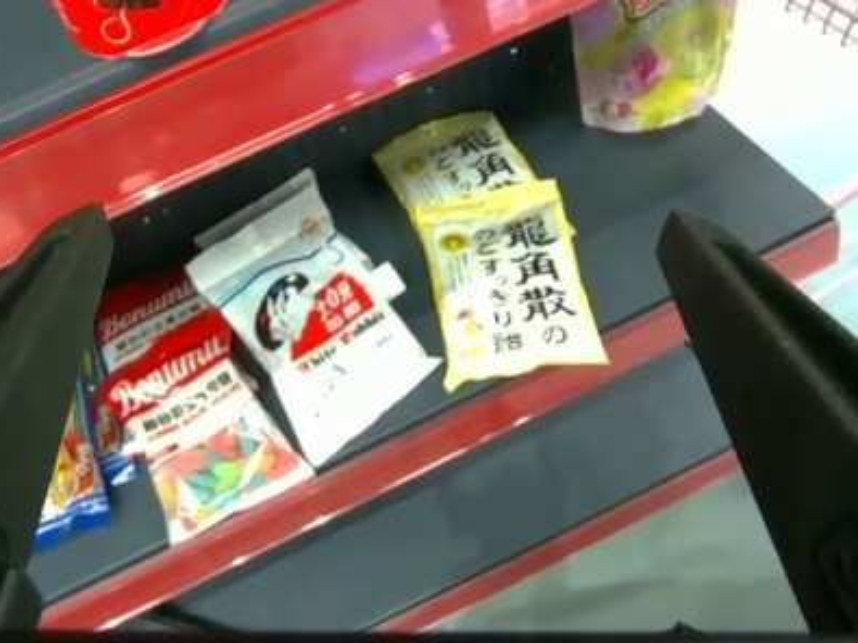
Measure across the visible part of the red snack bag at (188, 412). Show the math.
Real size ≈ 16.3 cm
Endpoints: (152, 347), (243, 510)
Size in pixels = √((243 - 152)² + (510 - 347)²) = 187 px
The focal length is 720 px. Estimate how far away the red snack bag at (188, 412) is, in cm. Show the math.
Depth = focal length × real size / size in pixels = 720 × 16.3 / 187 = 62.8 cm
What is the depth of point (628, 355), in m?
0.625
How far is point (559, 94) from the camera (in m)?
0.765
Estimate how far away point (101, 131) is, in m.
0.257
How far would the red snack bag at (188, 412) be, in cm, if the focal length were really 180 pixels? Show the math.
Depth = focal length × real size / size in pixels = 180 × 16.3 / 187 = 15.7 cm
